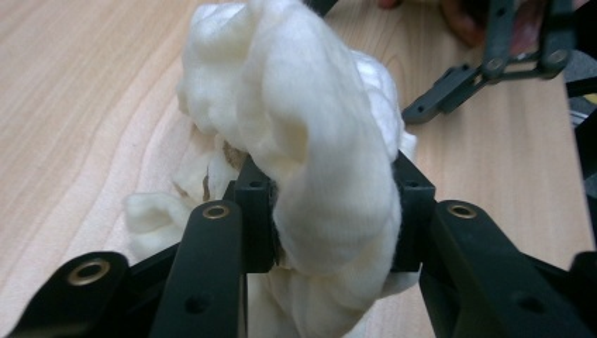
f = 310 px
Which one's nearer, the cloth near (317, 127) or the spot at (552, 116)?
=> cloth near (317, 127)
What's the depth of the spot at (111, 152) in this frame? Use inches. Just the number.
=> 5.8
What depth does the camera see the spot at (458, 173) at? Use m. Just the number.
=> 0.167
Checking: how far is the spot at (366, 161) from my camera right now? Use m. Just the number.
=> 0.068
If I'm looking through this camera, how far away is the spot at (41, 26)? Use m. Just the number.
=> 0.175
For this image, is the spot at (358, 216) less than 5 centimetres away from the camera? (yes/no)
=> no
